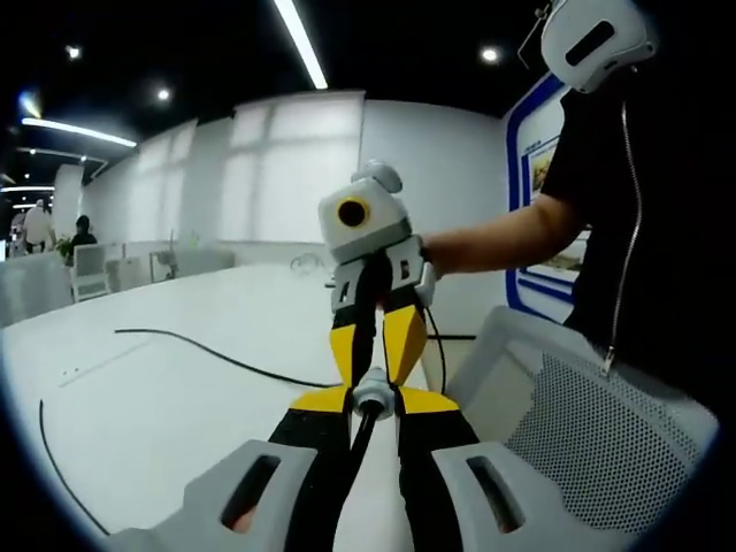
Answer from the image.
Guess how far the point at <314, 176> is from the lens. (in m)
2.333 meters
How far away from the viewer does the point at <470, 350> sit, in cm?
29.4 centimeters
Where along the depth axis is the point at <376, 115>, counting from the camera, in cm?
217.5 centimeters
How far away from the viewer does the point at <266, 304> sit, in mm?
763 millimeters
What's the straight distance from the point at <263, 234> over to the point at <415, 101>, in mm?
2217 millimeters
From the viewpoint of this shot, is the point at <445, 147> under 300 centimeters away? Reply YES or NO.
YES
